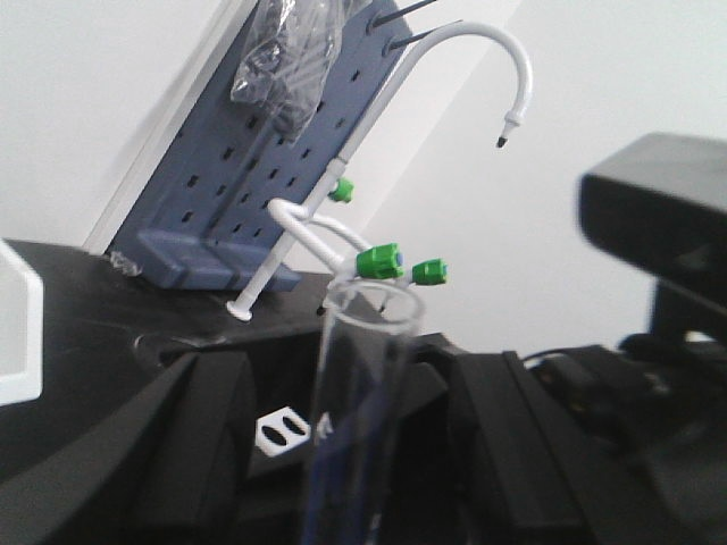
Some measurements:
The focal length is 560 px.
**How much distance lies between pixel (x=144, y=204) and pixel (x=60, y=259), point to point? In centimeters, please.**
12.6

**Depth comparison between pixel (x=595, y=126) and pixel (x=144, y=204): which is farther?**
pixel (x=595, y=126)

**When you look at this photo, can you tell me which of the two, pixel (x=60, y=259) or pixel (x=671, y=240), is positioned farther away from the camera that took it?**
pixel (x=60, y=259)

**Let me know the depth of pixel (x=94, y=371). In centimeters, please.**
52.7

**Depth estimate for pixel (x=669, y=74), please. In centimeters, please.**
118.6

